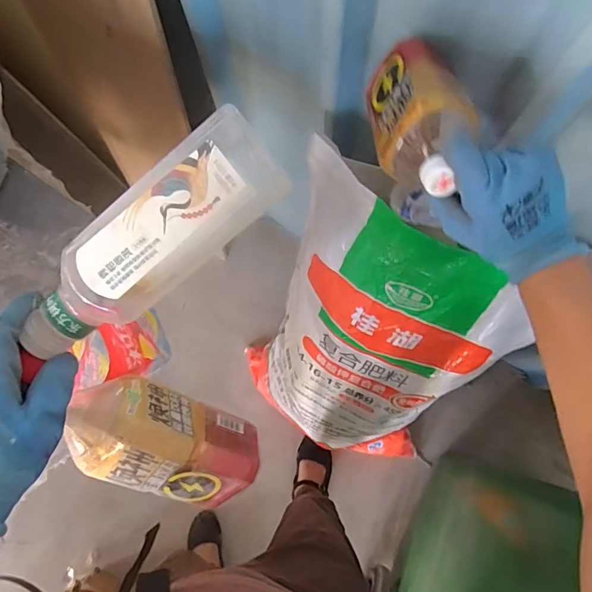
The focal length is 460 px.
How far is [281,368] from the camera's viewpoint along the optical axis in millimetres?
1102

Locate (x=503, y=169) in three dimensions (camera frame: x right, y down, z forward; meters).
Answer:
(0.168, -0.103, 0.372)

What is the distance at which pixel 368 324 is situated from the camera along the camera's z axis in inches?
29.03

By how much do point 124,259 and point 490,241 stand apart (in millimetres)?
295

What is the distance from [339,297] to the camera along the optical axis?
2.469 ft

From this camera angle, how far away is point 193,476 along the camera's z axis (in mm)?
430

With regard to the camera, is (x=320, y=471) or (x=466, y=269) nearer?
(x=466, y=269)

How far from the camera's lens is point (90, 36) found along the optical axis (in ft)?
2.512

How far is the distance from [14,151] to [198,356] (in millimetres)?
970

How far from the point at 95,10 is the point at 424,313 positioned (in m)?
0.687

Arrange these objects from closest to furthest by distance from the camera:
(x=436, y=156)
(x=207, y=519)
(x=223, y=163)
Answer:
(x=223, y=163), (x=436, y=156), (x=207, y=519)

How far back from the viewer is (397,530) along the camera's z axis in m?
1.306

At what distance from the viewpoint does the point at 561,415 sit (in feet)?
1.168

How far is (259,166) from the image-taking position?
0.338m

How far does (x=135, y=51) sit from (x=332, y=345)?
0.596 m

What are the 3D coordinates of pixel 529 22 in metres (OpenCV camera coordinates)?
(0.223, -0.261, 0.437)

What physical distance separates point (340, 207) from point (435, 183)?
0.977 ft

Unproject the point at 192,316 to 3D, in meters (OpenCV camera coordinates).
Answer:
(-0.327, 0.065, 1.449)

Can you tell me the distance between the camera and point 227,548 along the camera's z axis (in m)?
1.258

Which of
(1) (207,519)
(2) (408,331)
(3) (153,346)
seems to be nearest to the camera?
(3) (153,346)

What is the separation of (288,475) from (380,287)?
815 mm

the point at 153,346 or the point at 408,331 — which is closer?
the point at 153,346
